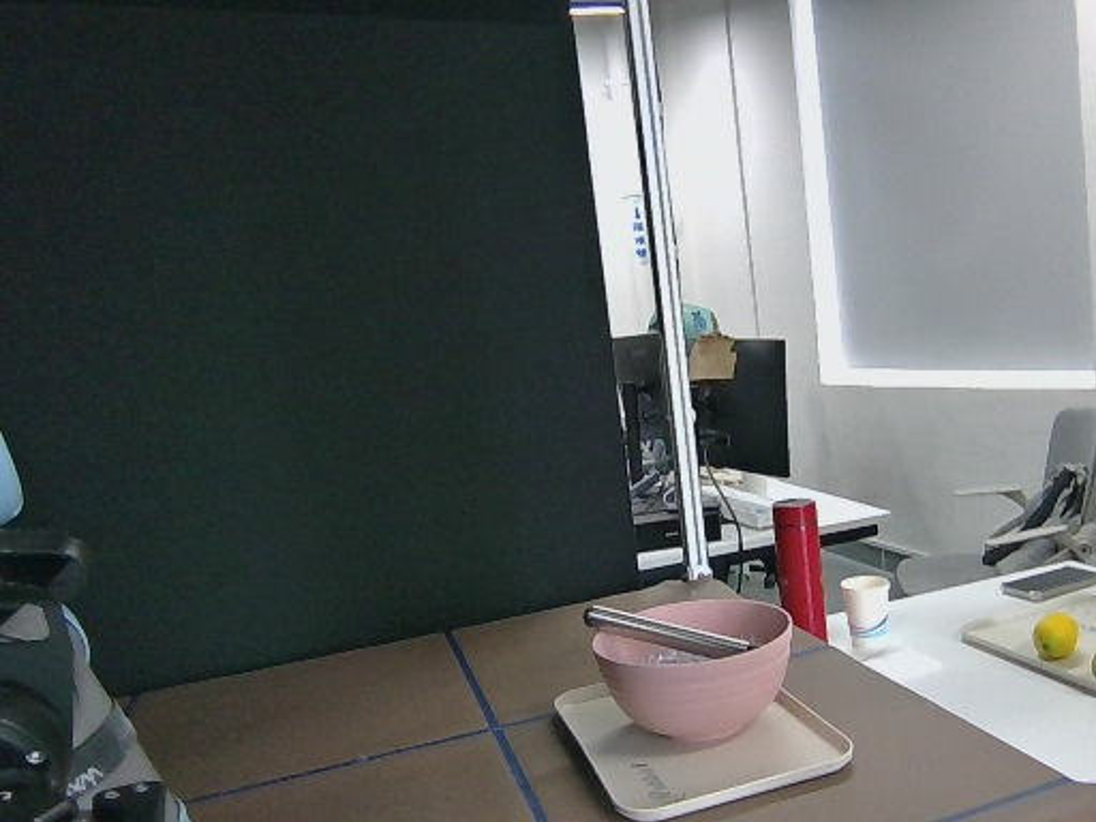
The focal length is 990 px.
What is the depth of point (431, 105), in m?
1.340
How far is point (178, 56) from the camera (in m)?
1.224
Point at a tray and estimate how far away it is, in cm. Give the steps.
Location: (658, 778)
Opposite edges: (586, 752), (851, 758)
Span in the image = √((851 − 586)² + (758 − 752)²) = 265 px
True span ≈ 25.1 cm
Depth = focal length × true span ÷ span in the image = 990 × 25.1 ÷ 265 = 93.8 cm
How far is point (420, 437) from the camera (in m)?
1.380
